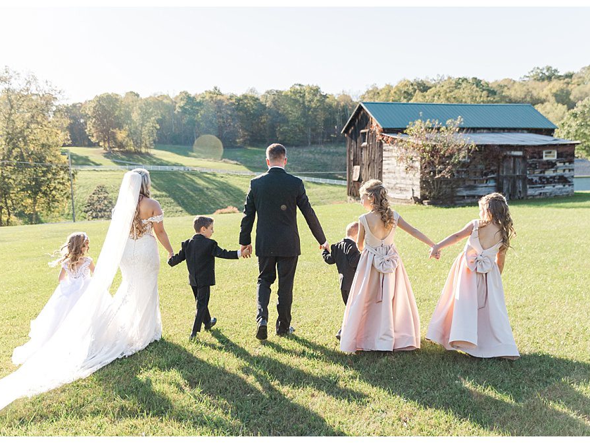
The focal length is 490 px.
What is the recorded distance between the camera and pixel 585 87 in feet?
190

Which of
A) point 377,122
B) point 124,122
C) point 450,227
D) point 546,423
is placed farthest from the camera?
point 124,122

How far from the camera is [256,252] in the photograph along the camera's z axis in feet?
19.5

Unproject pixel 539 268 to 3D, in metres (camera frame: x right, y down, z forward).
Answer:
(4.79, 0.91, 9.55)

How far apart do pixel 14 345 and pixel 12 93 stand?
3589 cm

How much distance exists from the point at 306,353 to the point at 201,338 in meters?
1.40

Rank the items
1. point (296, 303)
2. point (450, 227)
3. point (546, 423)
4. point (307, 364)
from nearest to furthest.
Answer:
point (546, 423) < point (307, 364) < point (296, 303) < point (450, 227)

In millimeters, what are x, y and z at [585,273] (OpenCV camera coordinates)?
(5366, 959, 8997)

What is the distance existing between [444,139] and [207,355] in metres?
20.7

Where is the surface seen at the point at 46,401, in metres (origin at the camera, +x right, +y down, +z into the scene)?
(-2.20, 1.59, 4.40)

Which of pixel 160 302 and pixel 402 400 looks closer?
pixel 402 400

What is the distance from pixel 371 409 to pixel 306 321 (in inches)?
96.4

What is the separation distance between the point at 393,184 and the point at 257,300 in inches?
865

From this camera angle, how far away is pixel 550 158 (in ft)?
87.0

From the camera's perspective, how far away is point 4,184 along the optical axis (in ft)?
112

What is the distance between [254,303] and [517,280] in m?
4.66

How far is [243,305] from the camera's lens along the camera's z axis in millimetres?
7558

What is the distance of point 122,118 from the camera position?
217 ft

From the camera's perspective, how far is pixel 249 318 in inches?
269

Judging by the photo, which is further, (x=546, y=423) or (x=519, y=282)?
(x=519, y=282)

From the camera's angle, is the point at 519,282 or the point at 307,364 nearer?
the point at 307,364

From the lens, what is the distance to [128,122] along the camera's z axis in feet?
220

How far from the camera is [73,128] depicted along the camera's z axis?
6783 cm
